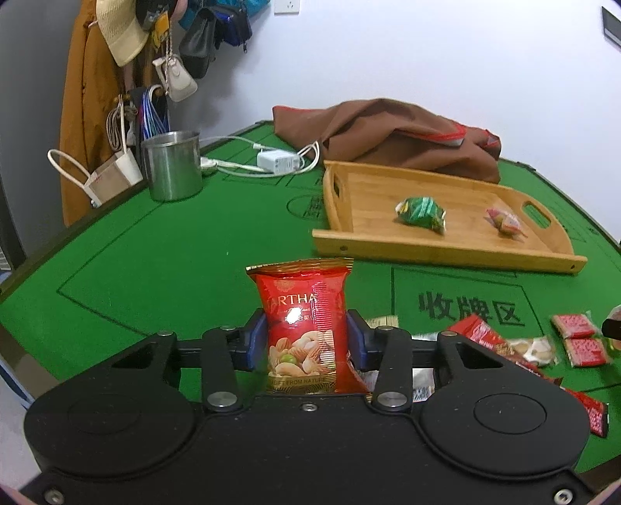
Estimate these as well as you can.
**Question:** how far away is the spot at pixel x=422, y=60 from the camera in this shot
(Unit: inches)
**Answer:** 29.1 inches

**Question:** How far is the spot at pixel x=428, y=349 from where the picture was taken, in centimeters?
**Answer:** 9.4 centimeters

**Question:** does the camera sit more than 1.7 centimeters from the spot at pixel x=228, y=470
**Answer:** Yes

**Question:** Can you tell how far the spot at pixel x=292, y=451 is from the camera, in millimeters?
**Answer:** 45 millimeters

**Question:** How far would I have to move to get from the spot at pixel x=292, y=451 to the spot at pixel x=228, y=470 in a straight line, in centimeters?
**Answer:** 1.3 centimeters

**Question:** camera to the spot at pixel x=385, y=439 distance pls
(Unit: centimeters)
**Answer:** 4.7 centimeters

